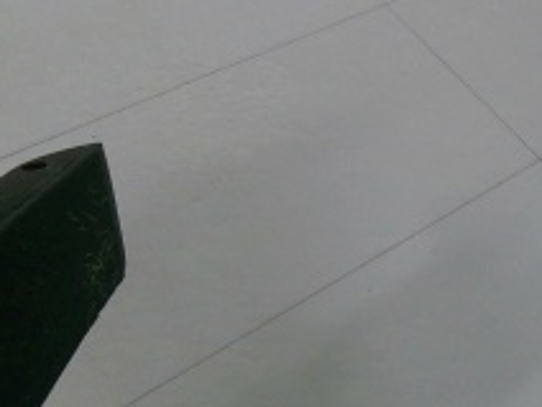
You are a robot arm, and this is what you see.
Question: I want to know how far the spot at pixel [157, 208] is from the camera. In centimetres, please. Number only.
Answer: 17.8

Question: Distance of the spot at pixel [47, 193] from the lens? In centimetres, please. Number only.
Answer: 7.6

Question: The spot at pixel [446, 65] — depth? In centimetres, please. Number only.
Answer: 20.5

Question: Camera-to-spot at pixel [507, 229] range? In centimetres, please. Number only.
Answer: 16.7

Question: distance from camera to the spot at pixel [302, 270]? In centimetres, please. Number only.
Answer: 16.4

